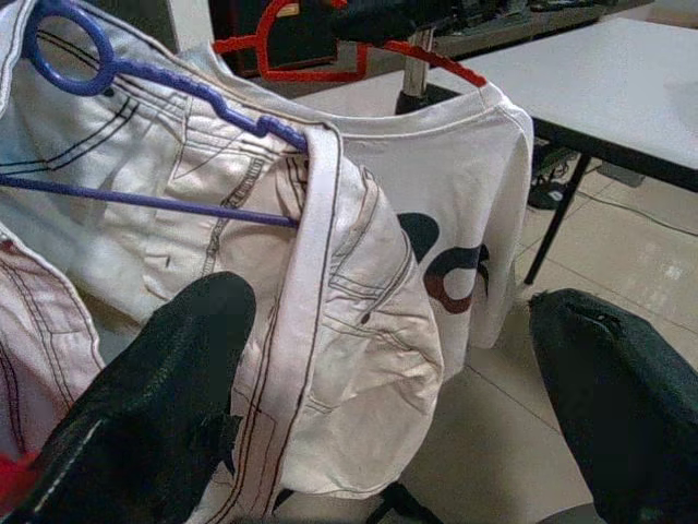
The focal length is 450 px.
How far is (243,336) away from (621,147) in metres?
0.468

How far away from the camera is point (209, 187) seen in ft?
0.944

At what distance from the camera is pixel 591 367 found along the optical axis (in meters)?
0.078

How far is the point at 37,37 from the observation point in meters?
0.212

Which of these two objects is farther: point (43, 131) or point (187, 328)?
point (43, 131)

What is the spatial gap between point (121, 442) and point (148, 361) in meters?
0.011

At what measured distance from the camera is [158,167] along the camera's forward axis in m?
0.276

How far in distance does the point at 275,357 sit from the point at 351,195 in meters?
0.100

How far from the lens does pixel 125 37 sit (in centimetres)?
22.9

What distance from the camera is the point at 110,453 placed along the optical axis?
57 mm

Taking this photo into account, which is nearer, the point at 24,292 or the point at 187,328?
the point at 187,328

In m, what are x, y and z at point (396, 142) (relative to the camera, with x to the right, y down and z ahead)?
(0.033, -0.091, 0.343)

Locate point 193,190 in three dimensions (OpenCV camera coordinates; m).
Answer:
(-0.104, -0.045, 0.287)

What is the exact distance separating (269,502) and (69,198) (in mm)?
223

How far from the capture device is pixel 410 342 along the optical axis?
0.358m

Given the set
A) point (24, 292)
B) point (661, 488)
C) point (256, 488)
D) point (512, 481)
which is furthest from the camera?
point (512, 481)

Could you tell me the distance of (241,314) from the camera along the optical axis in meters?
0.095

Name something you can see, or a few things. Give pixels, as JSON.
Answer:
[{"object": "white desk", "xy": [567, 76]}]
